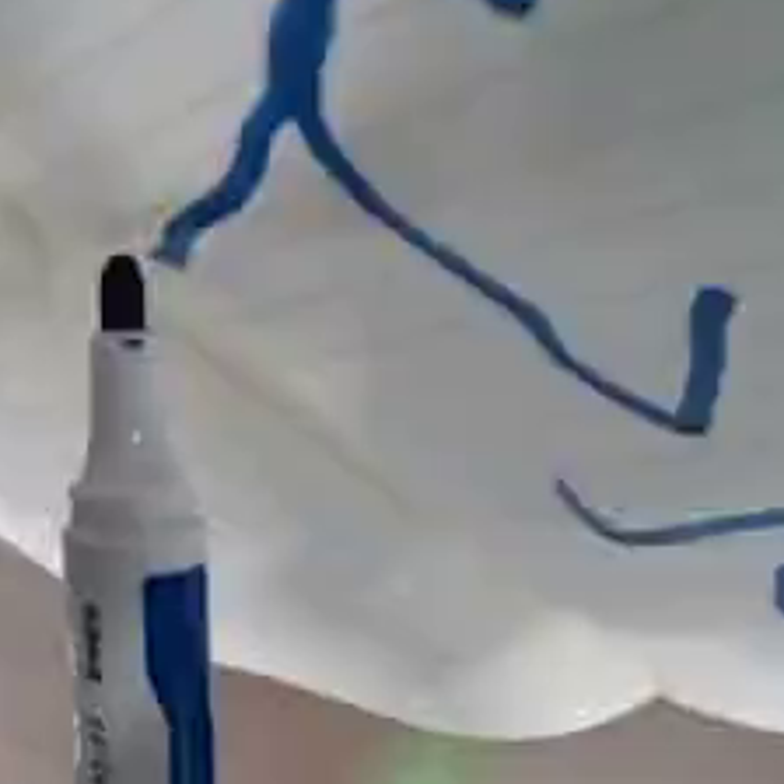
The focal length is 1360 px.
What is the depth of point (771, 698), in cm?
18.0
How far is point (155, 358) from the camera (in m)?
0.127
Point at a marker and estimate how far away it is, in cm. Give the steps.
Pixel: (138, 554)
Edges: (79, 700), (208, 694)
Apparent span = sqrt((208 - 79)**2 + (700 - 694)**2) = 129 px
True span ~ 1.2 cm
Distance = focal length * true span / apparent span = 1360 * 1.2 / 129 = 12.7 cm
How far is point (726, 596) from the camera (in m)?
0.158
